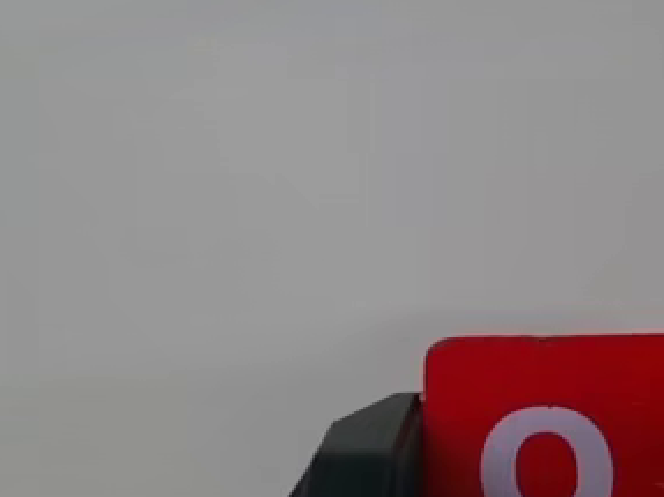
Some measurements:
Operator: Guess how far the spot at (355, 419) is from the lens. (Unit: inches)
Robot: 3.3 inches
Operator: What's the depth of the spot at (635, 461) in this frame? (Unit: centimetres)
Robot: 8.4 centimetres
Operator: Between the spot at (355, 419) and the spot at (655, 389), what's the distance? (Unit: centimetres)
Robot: 3.0 centimetres
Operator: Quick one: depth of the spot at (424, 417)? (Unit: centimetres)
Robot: 9.0 centimetres
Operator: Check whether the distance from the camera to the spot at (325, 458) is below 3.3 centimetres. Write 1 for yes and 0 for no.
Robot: 0
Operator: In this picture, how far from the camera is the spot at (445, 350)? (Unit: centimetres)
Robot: 9.3 centimetres
